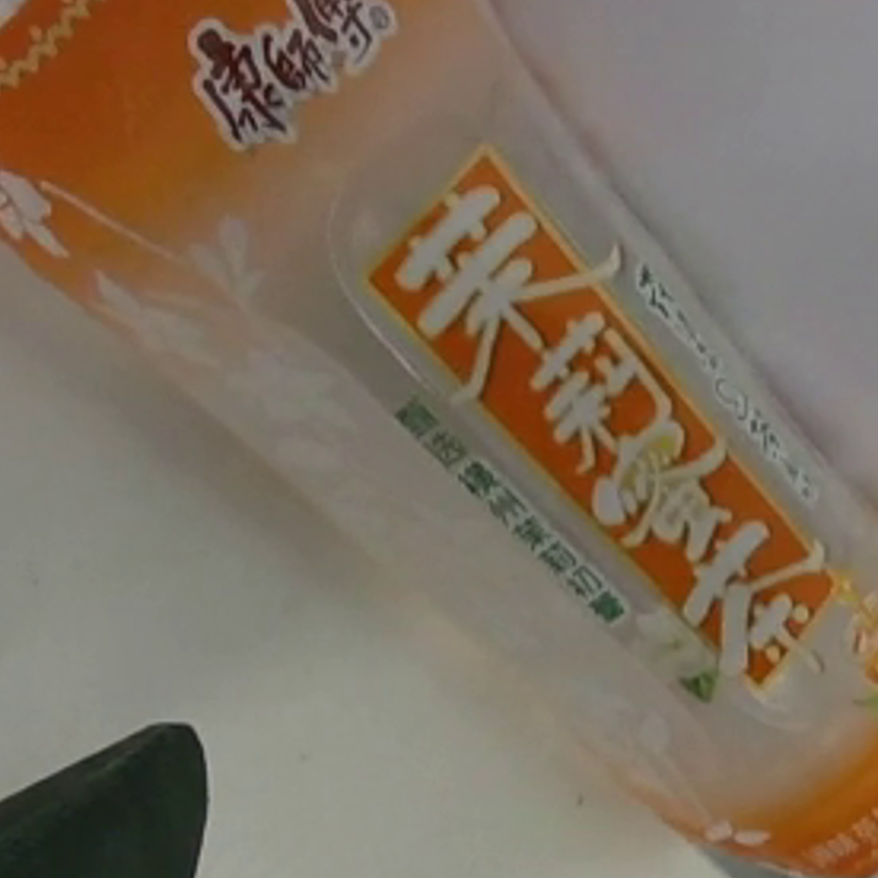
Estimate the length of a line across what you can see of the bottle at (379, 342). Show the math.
True size ≈ 5.6 cm
Edge pixels: (248, 442), (598, 178)
Size in the image = sqrt((598 - 248)^2 + (442 - 178)^2) = 438 px
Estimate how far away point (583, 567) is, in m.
0.17
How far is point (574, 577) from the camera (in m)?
0.17
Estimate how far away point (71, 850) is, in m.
0.11
